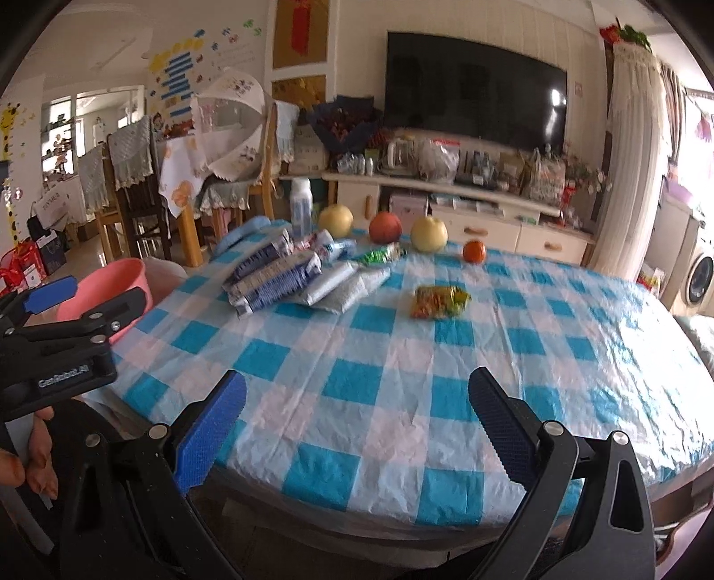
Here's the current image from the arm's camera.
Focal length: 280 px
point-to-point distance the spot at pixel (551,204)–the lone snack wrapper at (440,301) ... 1.48 m.
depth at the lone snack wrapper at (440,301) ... 0.37 m.
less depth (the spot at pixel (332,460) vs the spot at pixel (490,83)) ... The spot at pixel (332,460).
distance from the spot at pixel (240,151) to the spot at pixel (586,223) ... 2.28 m.
